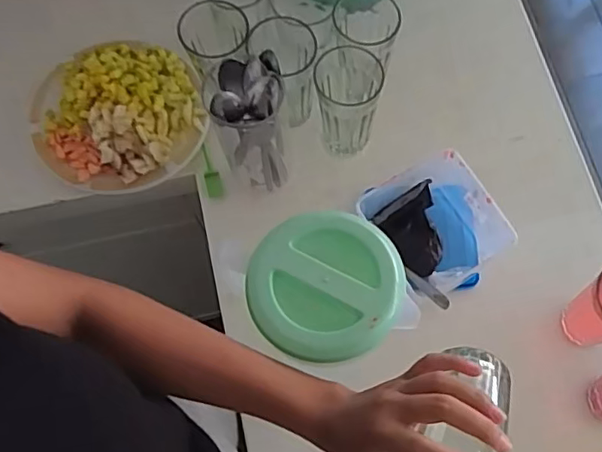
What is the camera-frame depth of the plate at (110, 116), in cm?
69.5
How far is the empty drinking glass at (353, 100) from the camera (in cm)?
68.4
